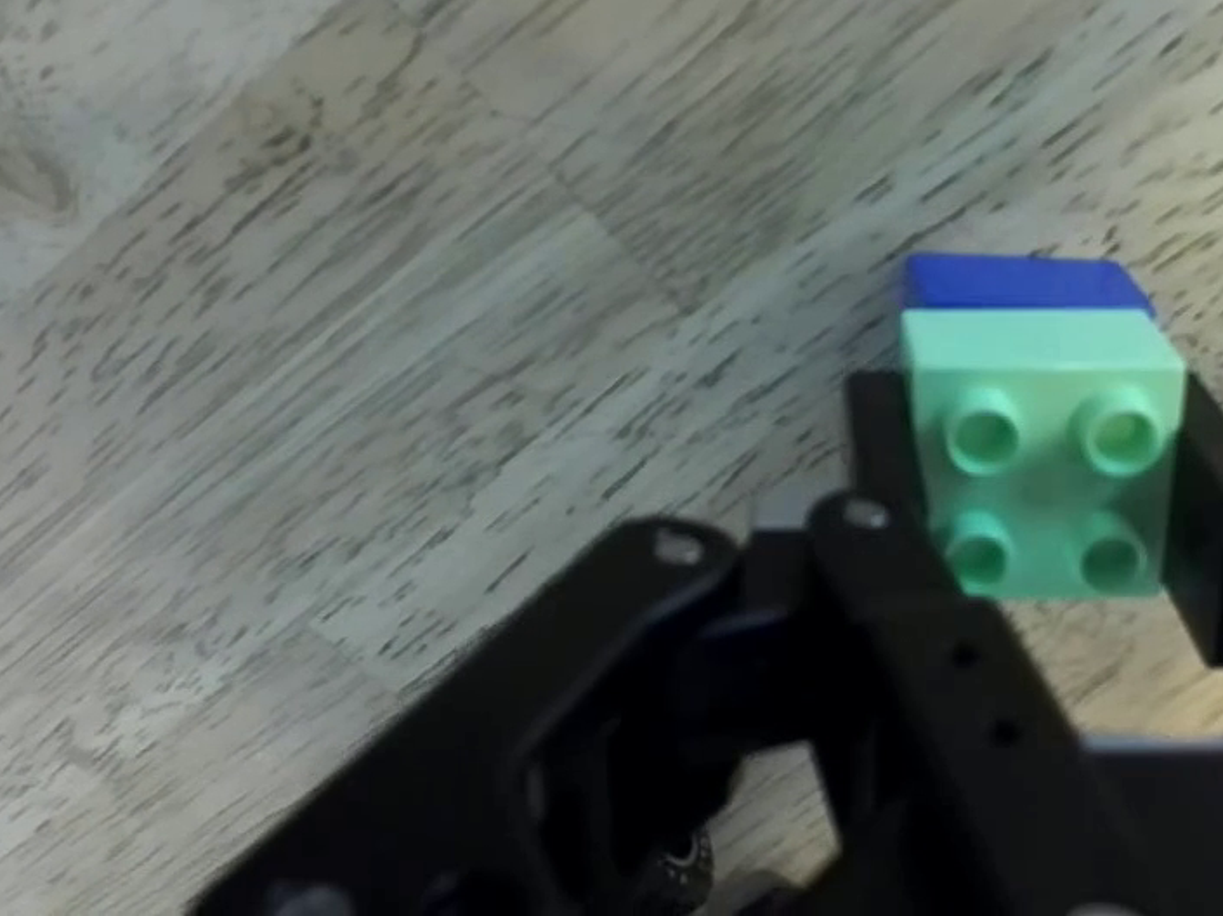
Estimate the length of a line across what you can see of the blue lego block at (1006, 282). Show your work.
Real size ≈ 3.1 cm
Edges: (903, 280), (1139, 285)
Size in pixels = √((1139 − 903)² + (285 − 280)²) = 236 px
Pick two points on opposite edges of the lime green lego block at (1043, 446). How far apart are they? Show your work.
Real size ≈ 3.5 cm
Edges: (1043, 309), (1043, 597)
Size in pixels = 597 − 309 = 288 px
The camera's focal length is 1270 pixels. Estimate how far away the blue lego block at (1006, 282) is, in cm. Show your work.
Distance from the camera = focal length × real size / size in pixels = 1270 × 3.1 / 236 = 16.7 cm
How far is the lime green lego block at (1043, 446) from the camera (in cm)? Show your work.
Distance from the camera = focal length × real size / size in pixels = 1270 × 3.5 / 288 = 15.4 cm
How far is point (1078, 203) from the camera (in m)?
0.179
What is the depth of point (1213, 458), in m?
0.141
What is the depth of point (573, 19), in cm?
16.6
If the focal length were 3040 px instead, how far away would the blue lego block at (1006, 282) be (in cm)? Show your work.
Distance from the camera = focal length × real size / size in pixels = 3040 × 3.1 / 236 = 39.9 cm
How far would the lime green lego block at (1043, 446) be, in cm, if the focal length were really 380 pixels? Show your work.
Distance from the camera = focal length × real size / size in pixels = 380 × 3.5 / 288 = 4.6 cm
